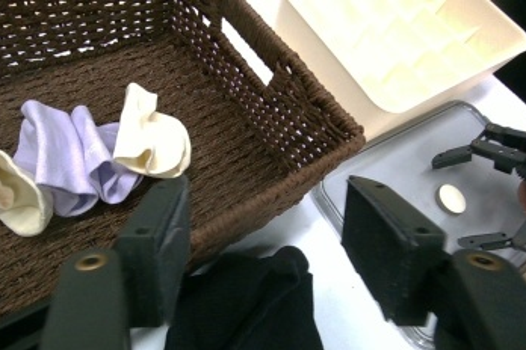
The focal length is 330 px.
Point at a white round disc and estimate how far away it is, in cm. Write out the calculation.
Position in the image: (451, 198)
Edge pixels: (439, 188), (463, 212)
Size in pixels = sqrt((463 - 439)**2 + (212 - 188)**2) = 34 px
Actual size ~ 3.6 cm
Depth = focal length * actual size / size in pixels = 330 * 3.6 / 34 = 34.9 cm
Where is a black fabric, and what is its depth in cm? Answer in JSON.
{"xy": [244, 320], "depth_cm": 25.2}
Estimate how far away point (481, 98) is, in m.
0.466
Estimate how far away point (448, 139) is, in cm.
41.6
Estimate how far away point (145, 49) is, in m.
0.369
